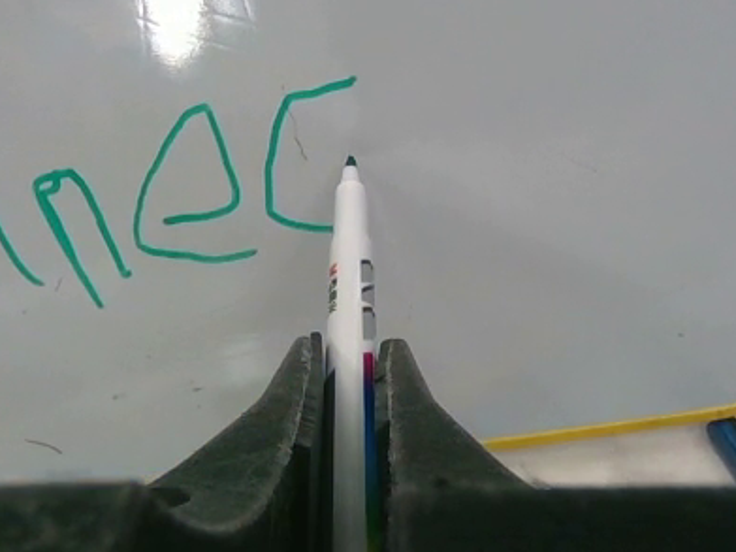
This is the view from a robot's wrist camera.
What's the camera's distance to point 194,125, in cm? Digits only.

19.4

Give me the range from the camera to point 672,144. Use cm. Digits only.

20.1

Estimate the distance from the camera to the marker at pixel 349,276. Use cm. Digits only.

15.9

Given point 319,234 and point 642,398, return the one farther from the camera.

point 642,398

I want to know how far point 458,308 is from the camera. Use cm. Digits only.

23.1

